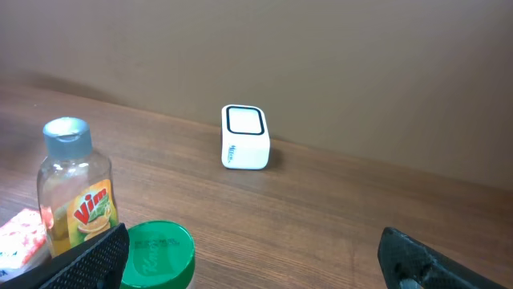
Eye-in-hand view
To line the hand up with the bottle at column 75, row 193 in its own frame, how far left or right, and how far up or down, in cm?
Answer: Shift 14.9 cm to the left and 5.6 cm down.
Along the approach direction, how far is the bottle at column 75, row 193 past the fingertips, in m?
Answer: Estimated 0.105 m.
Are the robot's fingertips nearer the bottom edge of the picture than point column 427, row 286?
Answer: No.
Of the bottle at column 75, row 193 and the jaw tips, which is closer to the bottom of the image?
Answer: The jaw tips are closer to the bottom edge than the bottle at column 75, row 193.
